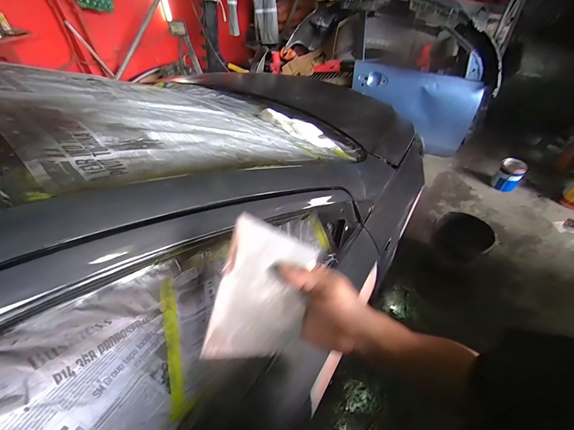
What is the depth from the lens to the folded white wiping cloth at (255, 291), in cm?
31.3
